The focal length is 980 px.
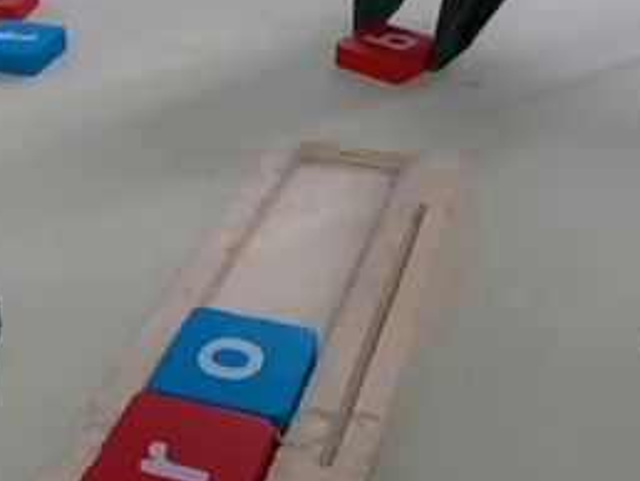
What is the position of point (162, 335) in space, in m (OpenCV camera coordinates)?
(-0.036, 0.022, 0.224)

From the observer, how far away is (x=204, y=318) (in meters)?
0.223

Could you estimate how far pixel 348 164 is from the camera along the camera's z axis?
302 millimetres

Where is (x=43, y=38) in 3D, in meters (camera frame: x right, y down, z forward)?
(-0.106, -0.078, 0.373)

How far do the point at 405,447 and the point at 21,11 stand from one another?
0.933 ft

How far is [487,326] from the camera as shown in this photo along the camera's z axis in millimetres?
244

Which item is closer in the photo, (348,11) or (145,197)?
(145,197)

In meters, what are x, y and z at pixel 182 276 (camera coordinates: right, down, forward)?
(-0.035, 0.009, 0.247)

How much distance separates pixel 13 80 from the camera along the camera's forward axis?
1.189 feet

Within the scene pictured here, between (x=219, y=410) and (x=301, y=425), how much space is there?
0.055 ft

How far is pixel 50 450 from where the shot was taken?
203 mm

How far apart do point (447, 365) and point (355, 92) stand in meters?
0.150

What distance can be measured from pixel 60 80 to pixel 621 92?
0.205 meters

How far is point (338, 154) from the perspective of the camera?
0.303 metres

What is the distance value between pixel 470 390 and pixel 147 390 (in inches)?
2.89

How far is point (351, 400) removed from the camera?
0.205 metres

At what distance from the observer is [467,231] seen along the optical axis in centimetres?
28.0

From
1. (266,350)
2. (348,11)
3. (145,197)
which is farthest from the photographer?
(348,11)

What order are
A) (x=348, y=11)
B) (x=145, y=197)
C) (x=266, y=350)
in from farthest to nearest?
(x=348, y=11) → (x=145, y=197) → (x=266, y=350)

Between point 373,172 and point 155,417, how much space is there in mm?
129

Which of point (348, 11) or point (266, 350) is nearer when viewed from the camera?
point (266, 350)

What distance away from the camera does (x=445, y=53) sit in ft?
1.210

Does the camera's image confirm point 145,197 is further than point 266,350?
Yes
